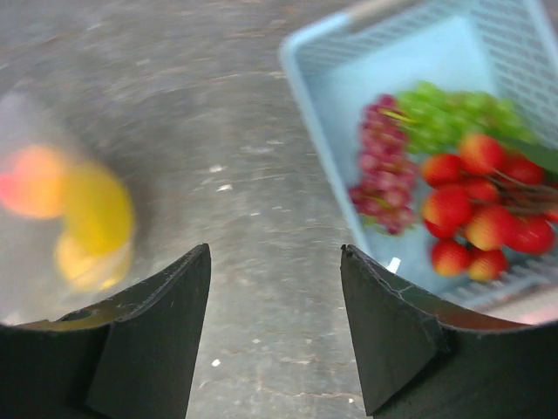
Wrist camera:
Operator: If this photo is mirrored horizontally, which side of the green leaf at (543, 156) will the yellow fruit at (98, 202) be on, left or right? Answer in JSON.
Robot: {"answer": "right"}
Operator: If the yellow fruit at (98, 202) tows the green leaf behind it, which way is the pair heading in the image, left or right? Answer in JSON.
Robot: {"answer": "left"}
